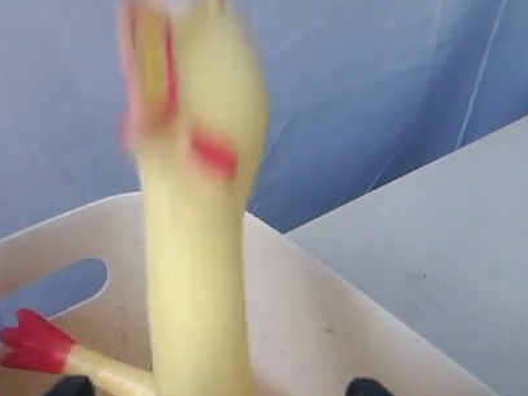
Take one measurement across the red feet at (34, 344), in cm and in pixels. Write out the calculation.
Real span ~ 2.3 cm
Endpoints: (23, 369), (46, 319)
Span in the image = sqrt((46 - 23)**2 + (369 - 319)**2) = 55 px
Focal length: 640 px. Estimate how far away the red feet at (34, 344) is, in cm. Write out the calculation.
Distance = focal length * real span / span in the image = 640 * 2.3 / 55 = 26.8 cm
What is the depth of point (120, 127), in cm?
48.0
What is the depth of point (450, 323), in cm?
43.1
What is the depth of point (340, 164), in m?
0.644
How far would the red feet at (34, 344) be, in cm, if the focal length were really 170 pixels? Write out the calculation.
Distance = focal length * real span / span in the image = 170 * 2.3 / 55 = 7.1 cm
